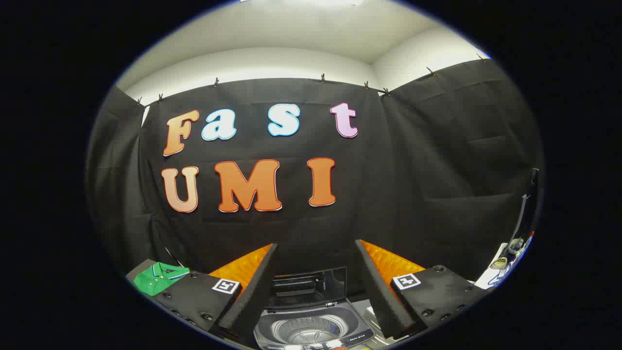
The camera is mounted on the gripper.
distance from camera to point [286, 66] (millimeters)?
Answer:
1078mm
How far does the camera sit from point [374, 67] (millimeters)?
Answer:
1432mm
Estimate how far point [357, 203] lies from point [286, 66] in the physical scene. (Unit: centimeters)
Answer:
151cm
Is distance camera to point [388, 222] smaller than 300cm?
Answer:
yep
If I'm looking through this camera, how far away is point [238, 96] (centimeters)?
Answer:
81cm
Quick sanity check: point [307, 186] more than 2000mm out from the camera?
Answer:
nope
